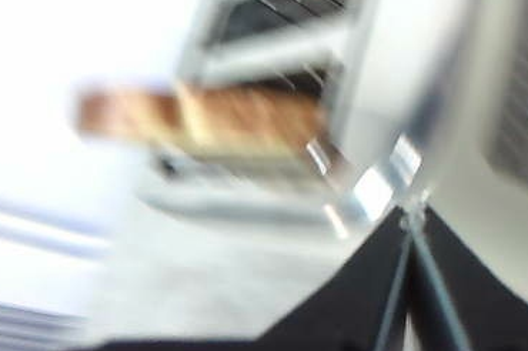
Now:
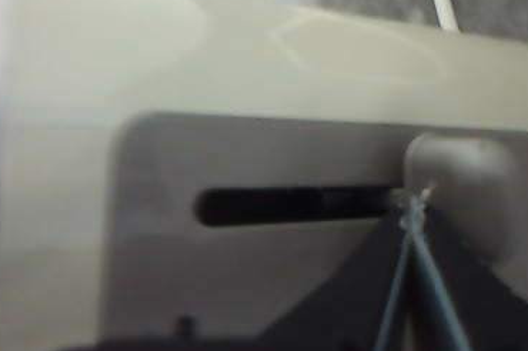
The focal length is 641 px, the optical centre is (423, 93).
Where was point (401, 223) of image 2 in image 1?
on the gripper
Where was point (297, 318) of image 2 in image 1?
on the gripper
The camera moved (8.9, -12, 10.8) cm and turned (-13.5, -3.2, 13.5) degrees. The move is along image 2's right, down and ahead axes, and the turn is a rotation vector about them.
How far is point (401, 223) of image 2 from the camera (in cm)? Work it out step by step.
Match in image 1: it moves with the camera, so can't triangulate
Depth ≈ 11.8 cm
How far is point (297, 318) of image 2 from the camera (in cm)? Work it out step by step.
Match in image 1: it moves with the camera, so can't triangulate
Depth ≈ 8.4 cm
